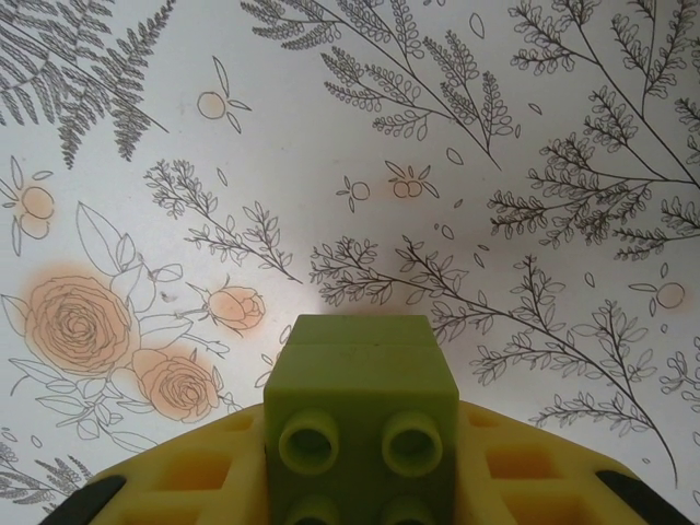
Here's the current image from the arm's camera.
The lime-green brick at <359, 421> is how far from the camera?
7.5 cm
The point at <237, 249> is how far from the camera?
14.1 cm
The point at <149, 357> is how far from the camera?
15.1 cm
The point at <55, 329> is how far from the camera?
15.0 cm
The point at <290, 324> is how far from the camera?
14.7 cm
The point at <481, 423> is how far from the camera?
8.1 cm
